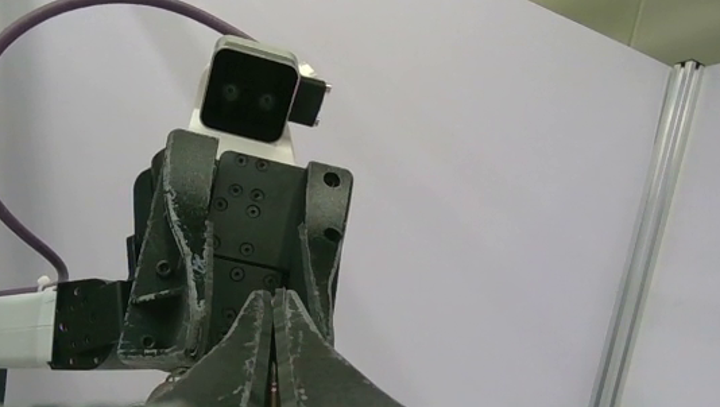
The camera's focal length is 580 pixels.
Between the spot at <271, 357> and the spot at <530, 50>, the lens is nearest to the spot at <271, 357>.
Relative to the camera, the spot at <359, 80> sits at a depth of 77 cm.
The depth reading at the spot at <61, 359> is 34 cm.
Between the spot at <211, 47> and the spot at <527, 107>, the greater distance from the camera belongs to the spot at <527, 107>.
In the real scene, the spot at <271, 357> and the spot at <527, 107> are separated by 84 cm, point to point.
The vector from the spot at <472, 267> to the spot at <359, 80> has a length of 31 cm.
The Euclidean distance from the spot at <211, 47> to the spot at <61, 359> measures 45 cm.
